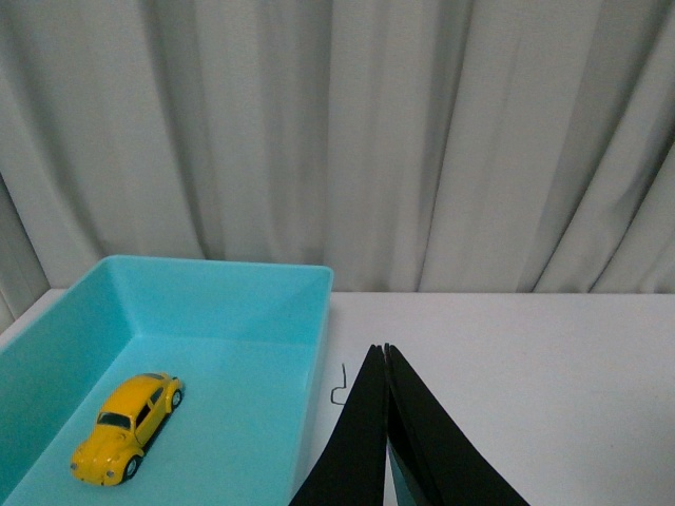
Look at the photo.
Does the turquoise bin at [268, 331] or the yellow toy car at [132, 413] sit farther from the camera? Farther: the turquoise bin
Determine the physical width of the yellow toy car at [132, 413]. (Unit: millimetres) Best guess: 45 millimetres.
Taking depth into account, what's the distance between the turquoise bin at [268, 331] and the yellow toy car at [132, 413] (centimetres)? It's about 16.0 centimetres.
